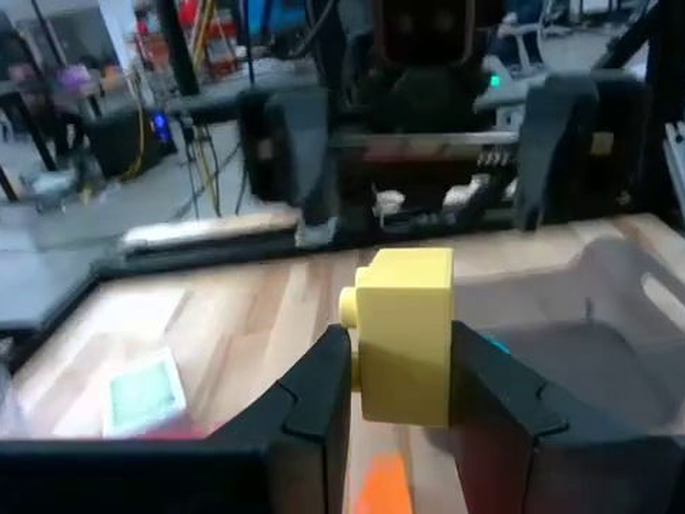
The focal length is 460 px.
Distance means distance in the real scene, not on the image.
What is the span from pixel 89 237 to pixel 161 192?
2.474 feet

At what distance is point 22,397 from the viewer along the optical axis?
45.2cm

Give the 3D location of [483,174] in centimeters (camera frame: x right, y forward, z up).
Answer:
(6.9, 22.5, 4.0)

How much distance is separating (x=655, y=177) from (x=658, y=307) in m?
0.27

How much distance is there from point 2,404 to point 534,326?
403 millimetres

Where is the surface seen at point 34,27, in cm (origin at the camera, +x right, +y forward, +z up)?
(-297.2, 452.5, 221.6)

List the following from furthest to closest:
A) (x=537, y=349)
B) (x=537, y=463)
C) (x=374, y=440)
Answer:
(x=537, y=349) → (x=374, y=440) → (x=537, y=463)

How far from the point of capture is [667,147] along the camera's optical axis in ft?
1.65

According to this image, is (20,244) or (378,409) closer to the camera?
(378,409)

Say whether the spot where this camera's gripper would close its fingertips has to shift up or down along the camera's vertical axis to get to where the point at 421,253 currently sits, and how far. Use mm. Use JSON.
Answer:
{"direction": "up", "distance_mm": 21}

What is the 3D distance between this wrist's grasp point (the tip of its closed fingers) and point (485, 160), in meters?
0.14

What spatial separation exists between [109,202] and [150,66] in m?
1.98

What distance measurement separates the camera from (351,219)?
596mm

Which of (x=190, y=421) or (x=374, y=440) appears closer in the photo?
(x=374, y=440)

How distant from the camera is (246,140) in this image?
0.758 ft

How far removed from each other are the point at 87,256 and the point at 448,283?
3318 mm

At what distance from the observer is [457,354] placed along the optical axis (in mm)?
88

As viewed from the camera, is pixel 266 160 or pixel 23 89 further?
pixel 23 89

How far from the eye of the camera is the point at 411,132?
0.22 metres

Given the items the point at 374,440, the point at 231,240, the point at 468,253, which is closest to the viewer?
the point at 374,440

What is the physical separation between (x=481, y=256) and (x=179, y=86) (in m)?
0.90

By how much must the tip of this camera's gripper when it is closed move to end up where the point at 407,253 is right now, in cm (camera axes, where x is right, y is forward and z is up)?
(0.3, 0.4, 2.1)

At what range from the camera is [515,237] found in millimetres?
550

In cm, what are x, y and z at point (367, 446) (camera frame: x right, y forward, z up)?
(1.8, 33.2, -13.7)

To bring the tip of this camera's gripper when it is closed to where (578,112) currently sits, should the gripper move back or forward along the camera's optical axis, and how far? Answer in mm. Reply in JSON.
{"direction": "forward", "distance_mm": 73}

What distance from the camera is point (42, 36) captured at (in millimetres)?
4573

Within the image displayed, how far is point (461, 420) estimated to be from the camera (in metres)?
0.09
